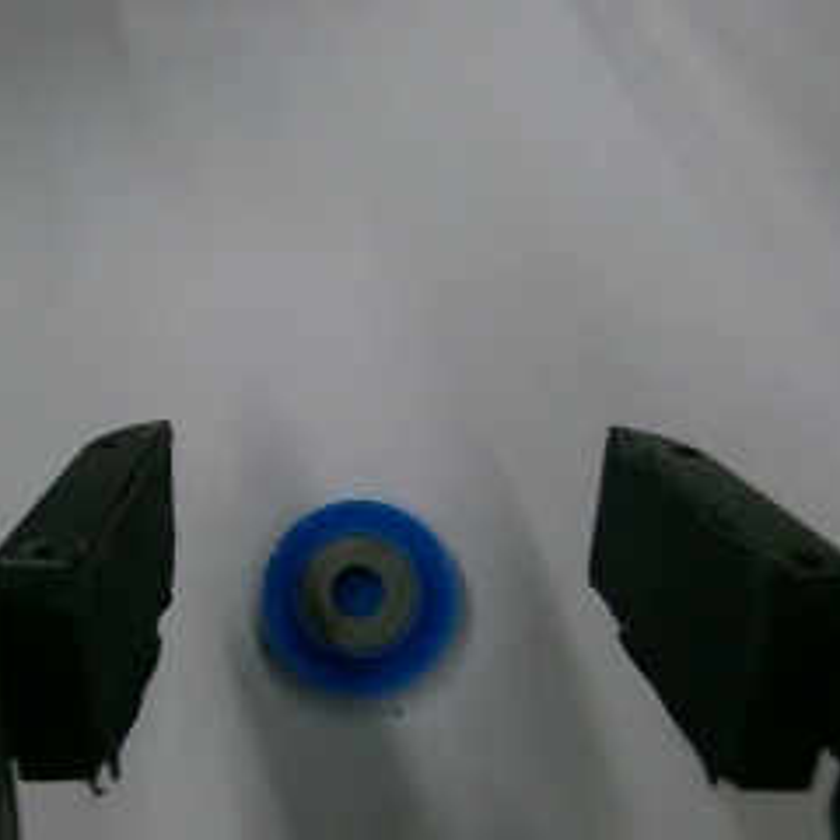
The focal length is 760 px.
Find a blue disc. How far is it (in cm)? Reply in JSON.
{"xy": [358, 589], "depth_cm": 11.8}
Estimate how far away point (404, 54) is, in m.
0.171
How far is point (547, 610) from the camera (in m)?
0.120
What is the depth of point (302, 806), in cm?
11.1
